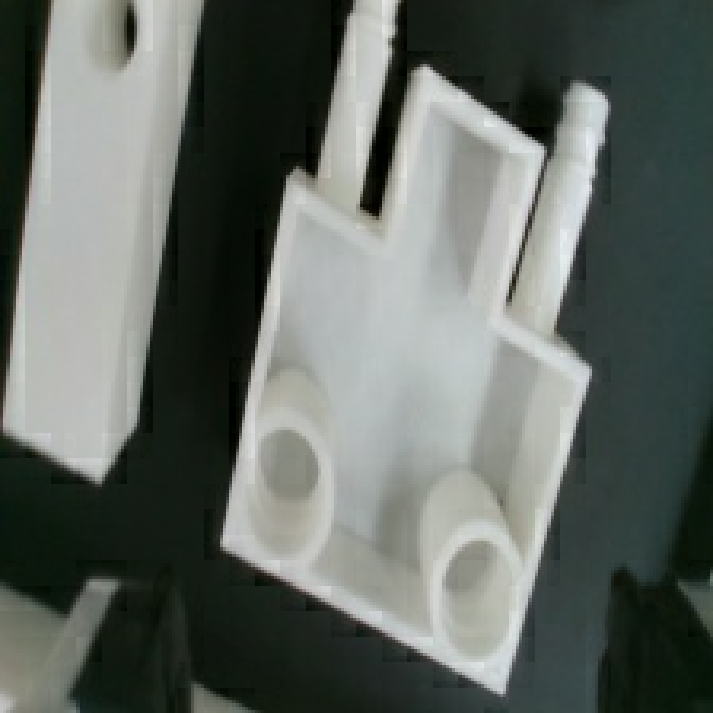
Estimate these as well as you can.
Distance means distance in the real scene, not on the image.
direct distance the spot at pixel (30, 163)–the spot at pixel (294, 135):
9 centimetres
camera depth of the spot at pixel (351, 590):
17 centimetres
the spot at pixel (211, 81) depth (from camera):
17 centimetres
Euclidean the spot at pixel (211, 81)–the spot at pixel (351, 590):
11 centimetres
